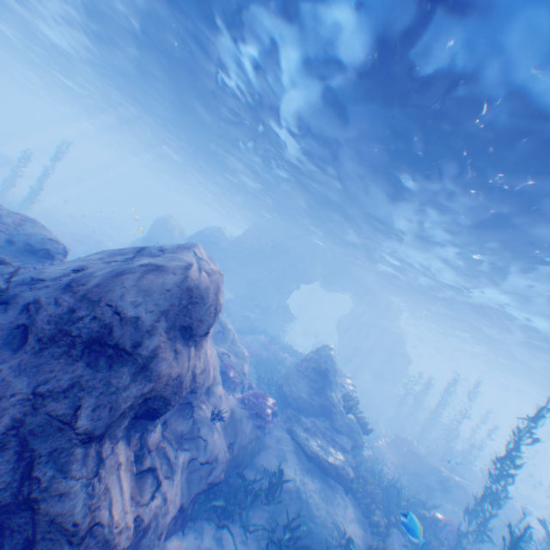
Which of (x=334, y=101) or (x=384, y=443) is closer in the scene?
(x=334, y=101)

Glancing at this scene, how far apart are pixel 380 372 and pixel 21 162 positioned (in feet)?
143

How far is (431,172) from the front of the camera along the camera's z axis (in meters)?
10.5

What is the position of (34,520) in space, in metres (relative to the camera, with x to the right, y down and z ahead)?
(-3.33, 3.40, 3.81)

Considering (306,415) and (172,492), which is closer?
(172,492)

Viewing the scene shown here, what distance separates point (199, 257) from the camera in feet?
22.0

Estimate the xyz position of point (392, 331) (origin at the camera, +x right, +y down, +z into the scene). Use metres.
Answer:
(14.62, 7.02, 34.28)

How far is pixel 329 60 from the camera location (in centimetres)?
855

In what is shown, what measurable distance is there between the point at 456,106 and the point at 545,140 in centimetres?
235

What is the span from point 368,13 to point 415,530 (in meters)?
11.6

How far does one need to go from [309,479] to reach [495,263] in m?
13.3

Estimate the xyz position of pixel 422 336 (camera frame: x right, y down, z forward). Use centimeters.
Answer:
(2712, 1130, 5059)

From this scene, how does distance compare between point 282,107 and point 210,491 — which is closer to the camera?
point 210,491

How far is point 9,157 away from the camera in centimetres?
3375

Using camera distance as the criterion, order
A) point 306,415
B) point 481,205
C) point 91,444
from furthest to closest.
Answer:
point 306,415 > point 481,205 > point 91,444

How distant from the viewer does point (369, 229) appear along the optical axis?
1888cm

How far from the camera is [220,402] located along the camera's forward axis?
8820 mm

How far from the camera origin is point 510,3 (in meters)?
5.23

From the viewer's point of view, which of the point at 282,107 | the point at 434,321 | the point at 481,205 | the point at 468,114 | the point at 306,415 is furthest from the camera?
the point at 434,321

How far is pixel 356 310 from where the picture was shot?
37375 millimetres

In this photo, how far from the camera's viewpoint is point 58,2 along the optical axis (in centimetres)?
1440

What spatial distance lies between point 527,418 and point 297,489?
8431 millimetres

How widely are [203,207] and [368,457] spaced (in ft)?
170
